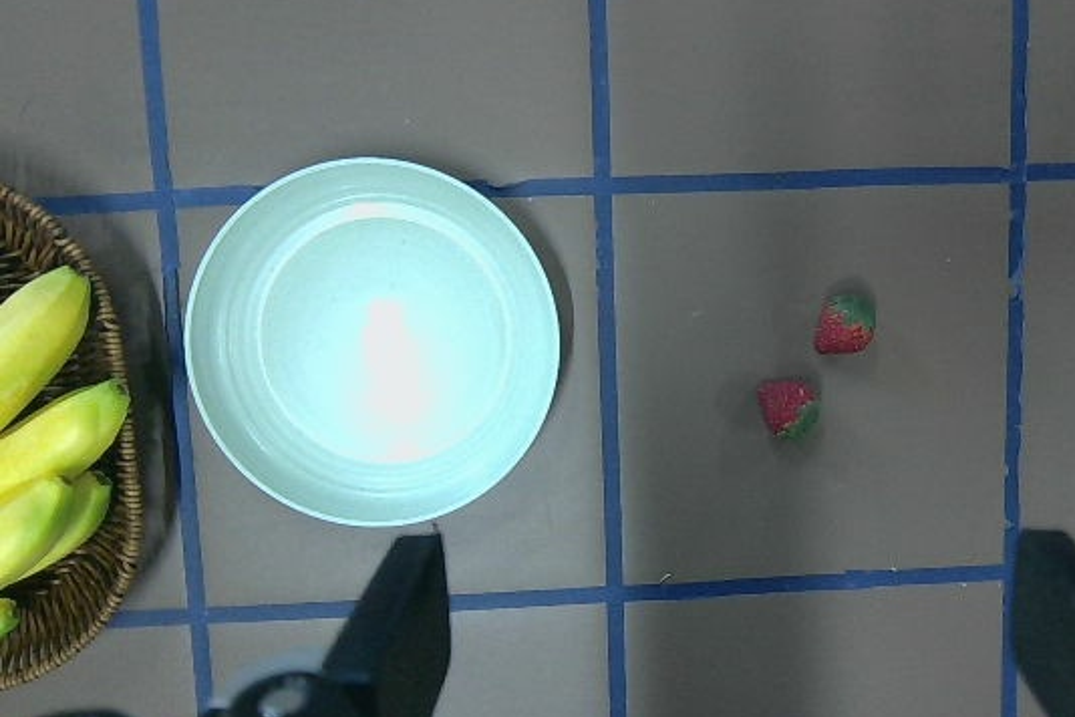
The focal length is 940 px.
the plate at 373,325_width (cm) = 19
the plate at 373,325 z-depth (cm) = 52
